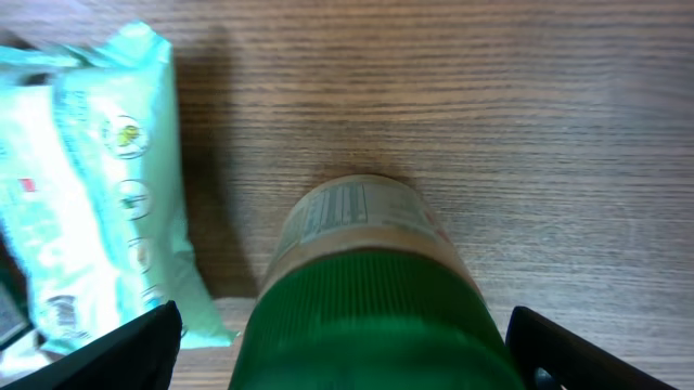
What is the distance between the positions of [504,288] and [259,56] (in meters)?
0.142

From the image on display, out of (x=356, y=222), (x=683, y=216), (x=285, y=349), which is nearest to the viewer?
(x=285, y=349)

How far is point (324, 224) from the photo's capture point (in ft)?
0.322

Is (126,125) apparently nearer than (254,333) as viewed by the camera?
No

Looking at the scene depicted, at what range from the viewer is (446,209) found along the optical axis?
14.5cm

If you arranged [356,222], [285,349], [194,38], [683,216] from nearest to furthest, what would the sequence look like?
[285,349] → [356,222] → [194,38] → [683,216]

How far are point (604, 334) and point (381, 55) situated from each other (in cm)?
16.9

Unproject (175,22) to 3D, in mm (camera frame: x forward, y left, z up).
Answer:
(120, 58, 59)

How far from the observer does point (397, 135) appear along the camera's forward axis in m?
0.134

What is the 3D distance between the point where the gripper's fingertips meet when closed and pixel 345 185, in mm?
49

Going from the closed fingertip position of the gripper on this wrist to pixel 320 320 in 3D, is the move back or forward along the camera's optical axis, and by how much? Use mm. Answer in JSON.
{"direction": "back", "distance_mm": 29}

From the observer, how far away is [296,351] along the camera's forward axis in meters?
0.062

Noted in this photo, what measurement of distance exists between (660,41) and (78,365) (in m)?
0.187

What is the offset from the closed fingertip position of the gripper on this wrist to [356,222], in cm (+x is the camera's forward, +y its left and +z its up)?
(0.0, -0.4, 2.7)

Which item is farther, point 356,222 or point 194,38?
point 194,38

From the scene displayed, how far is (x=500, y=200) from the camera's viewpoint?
0.143 m

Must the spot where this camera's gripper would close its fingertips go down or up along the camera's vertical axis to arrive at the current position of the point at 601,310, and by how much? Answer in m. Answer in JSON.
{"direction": "down", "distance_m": 0.020}

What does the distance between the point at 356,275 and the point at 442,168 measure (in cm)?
7.8

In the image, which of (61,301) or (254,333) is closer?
(254,333)

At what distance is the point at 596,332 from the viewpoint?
0.168 meters

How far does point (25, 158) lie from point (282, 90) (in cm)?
8.5

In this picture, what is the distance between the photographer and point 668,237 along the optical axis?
14.9 centimetres

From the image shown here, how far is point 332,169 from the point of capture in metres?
0.139

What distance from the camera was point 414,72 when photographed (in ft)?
0.411

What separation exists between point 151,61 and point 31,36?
0.057 meters

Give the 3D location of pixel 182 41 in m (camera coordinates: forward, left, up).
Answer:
(0.122, 0.056, 0.053)

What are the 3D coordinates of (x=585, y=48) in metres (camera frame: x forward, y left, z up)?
(0.122, -0.085, 0.051)
